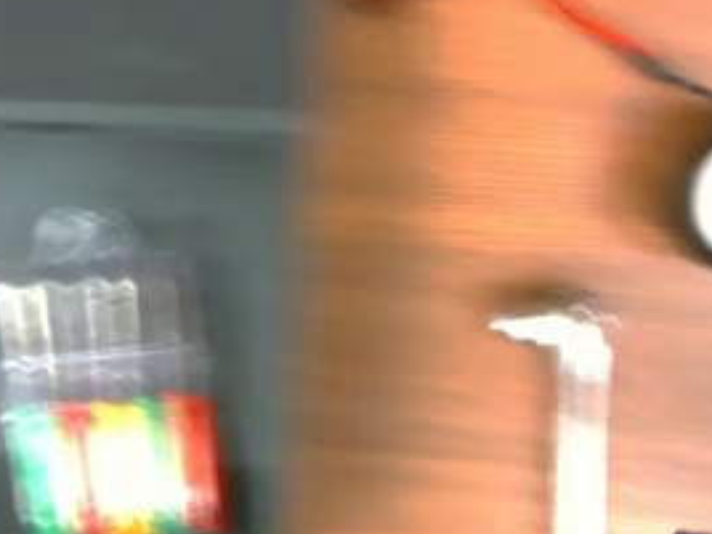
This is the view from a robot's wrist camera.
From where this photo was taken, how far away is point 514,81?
Approximately 0.314 m.

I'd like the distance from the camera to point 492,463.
Roughly 0.339 m.

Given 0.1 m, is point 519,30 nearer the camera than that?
nope

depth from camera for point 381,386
It's roughly 0.330 m from the lens.

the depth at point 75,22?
I'd say 0.225 m.

